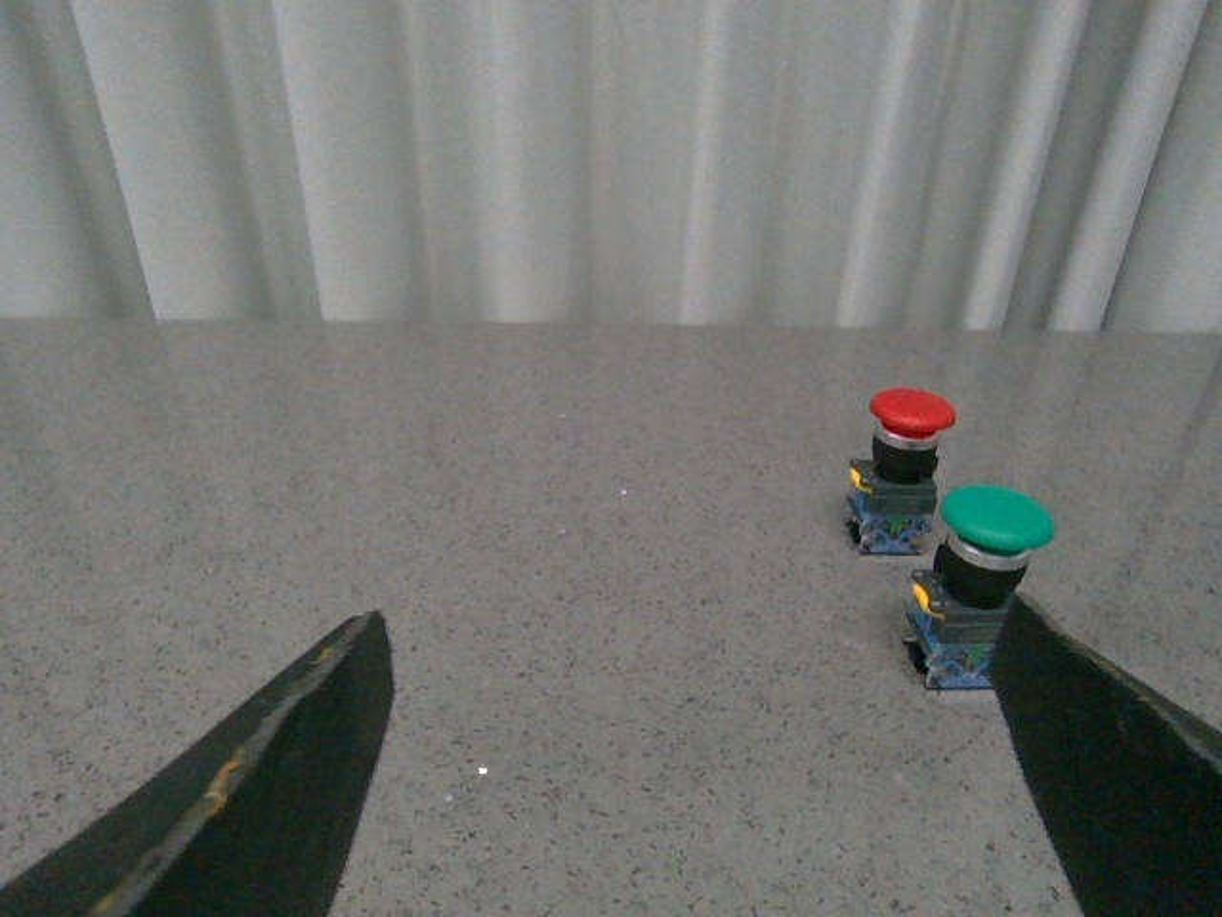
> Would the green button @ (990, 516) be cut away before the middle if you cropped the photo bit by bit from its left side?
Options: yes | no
no
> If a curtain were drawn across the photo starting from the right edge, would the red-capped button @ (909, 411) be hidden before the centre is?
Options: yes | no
yes
